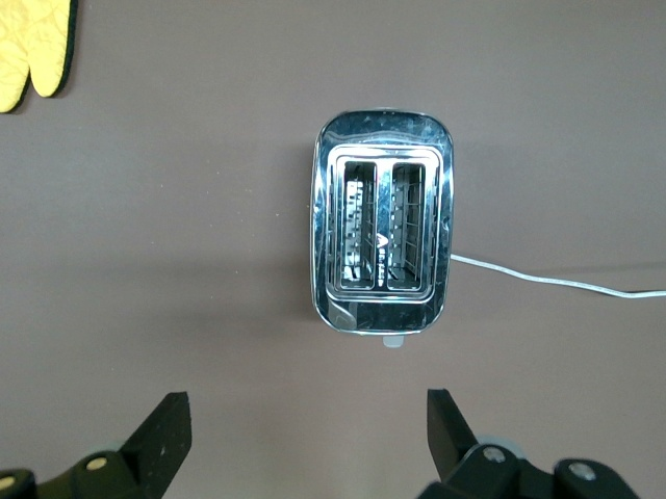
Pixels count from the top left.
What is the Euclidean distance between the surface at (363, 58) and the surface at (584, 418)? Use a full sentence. The segment joining the surface at (363, 58) and the surface at (584, 418) has a length of 679 mm.
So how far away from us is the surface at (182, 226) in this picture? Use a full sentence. The camera is separated from the surface at (182, 226) by 627 mm.
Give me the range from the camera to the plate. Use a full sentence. I can't find the plate in this picture.
